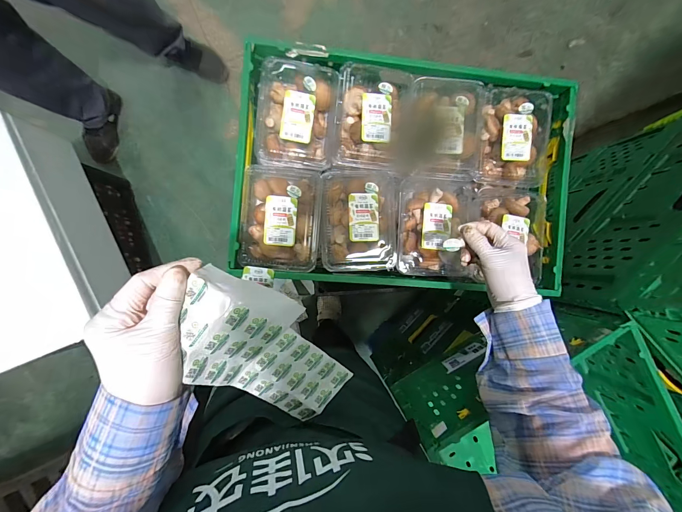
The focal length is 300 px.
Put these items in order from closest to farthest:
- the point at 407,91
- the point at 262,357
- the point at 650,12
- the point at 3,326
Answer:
the point at 262,357, the point at 407,91, the point at 3,326, the point at 650,12

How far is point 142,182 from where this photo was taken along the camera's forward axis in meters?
1.216

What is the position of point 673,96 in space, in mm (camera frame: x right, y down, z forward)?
(1232, -589, 1100)

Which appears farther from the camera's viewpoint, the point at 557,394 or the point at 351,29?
the point at 351,29

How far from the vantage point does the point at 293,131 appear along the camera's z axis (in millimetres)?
493

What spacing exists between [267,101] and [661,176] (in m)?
0.825

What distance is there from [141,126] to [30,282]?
2.256 ft

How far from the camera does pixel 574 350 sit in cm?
50.3

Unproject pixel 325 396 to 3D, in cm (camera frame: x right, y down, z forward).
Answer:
(-1.7, 15.7, 33.2)

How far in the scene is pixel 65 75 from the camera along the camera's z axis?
93.8cm

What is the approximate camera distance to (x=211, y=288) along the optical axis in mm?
247

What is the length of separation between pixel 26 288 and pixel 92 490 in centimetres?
92.9

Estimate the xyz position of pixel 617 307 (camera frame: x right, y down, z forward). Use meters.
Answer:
(0.467, 0.086, 0.501)

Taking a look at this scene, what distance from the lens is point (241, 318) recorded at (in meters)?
0.257

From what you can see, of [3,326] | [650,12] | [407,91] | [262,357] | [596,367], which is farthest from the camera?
[650,12]

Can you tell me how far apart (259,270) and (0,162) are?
2.535 ft

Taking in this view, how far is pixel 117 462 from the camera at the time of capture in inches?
8.17

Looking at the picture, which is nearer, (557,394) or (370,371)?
(557,394)

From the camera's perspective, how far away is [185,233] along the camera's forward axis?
123.4cm

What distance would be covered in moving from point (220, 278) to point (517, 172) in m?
0.568

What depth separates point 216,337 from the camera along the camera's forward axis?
251 mm

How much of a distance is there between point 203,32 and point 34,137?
0.835m

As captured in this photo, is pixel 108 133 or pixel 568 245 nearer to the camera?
pixel 568 245
